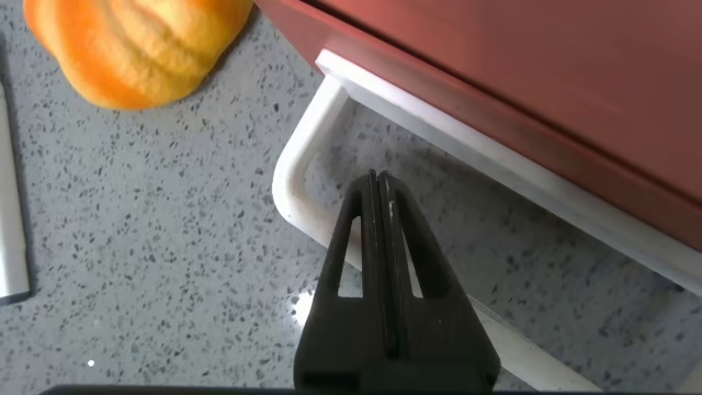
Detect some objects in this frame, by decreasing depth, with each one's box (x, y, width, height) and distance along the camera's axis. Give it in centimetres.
orange pumpkin: [24, 0, 228, 109], 14.0 cm
white handle: [272, 75, 328, 317], 10.3 cm

